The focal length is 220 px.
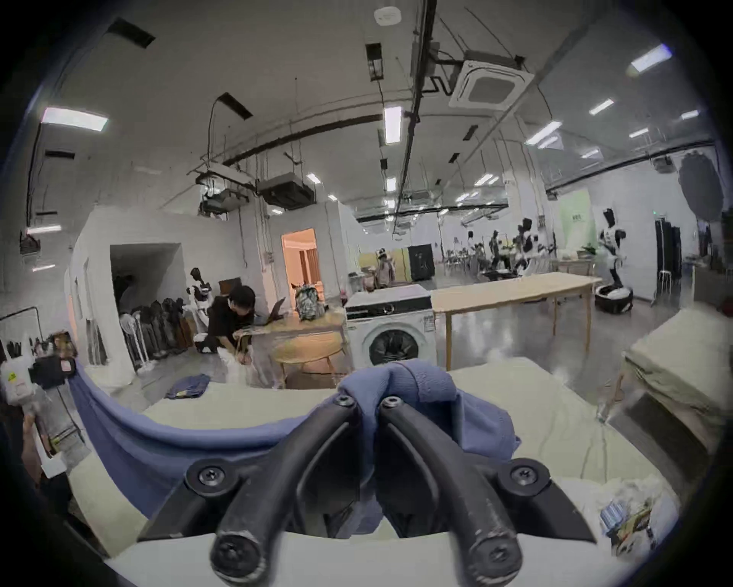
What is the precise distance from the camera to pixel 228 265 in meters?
5.394

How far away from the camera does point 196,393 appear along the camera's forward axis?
86.5 cm

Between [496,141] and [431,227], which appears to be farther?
[431,227]

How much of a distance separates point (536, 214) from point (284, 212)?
769.1 centimetres

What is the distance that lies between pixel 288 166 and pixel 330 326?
7.692 meters

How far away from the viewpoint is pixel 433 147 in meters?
6.851

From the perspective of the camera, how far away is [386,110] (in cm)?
258.2

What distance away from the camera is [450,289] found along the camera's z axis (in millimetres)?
2028

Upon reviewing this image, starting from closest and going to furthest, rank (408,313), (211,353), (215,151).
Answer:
(408,313), (211,353), (215,151)

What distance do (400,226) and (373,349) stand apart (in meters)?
7.468

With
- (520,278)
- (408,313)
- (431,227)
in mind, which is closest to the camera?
(408,313)

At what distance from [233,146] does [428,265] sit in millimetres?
7632

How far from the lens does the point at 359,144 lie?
6.339 m

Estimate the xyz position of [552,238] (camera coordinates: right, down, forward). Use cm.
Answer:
(540.8, -160.8, 463.2)

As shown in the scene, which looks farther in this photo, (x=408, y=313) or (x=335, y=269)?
(x=335, y=269)

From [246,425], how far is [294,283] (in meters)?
6.534

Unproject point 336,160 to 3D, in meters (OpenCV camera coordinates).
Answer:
(-1.112, -5.035, 7.172)

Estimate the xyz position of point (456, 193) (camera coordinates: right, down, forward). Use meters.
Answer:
(3.595, -3.997, 7.575)

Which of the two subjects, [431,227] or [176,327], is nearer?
[176,327]

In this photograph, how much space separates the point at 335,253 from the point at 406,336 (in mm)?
5326

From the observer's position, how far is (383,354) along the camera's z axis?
151.6 cm

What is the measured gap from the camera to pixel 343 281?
6.504 meters

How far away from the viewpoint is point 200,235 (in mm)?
4433
